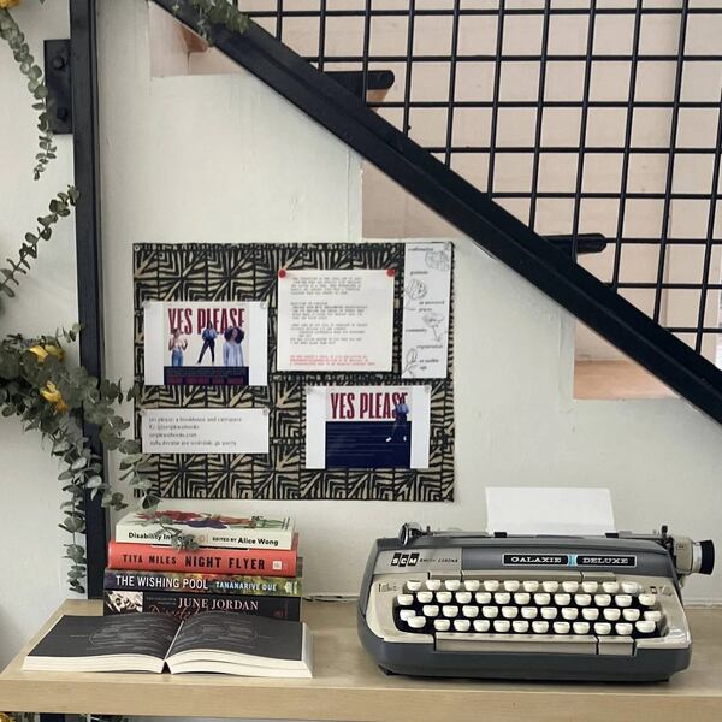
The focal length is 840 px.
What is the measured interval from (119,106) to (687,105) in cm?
95

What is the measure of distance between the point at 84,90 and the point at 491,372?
829mm

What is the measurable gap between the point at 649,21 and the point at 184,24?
1194 millimetres

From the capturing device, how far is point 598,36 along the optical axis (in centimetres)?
205

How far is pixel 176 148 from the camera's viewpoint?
144 cm

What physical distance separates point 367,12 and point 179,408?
74 centimetres

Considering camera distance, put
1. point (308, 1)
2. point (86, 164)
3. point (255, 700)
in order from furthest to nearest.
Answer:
1. point (308, 1)
2. point (86, 164)
3. point (255, 700)

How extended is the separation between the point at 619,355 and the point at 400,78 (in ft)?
2.70

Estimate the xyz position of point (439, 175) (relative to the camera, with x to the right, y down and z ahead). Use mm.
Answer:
(127, -299, 1354)

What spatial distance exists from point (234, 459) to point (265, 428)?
3.1 inches

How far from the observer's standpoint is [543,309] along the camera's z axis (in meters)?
1.45

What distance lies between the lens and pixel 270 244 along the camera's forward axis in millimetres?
1451

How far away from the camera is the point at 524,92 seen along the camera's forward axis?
6.56 ft

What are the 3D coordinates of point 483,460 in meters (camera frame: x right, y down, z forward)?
(0.22, 0.18, 1.49)

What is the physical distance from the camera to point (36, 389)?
4.55ft

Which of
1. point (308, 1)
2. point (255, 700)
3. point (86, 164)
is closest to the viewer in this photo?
point (255, 700)

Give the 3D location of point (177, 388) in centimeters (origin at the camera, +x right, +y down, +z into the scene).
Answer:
(-32, 5, 148)

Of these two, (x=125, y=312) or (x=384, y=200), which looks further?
(x=384, y=200)

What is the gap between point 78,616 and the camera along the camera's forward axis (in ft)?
4.46

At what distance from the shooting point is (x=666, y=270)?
2.11 meters

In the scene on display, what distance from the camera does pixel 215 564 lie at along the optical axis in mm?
1333

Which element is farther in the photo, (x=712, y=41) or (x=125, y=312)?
(x=712, y=41)

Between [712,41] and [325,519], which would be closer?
[325,519]
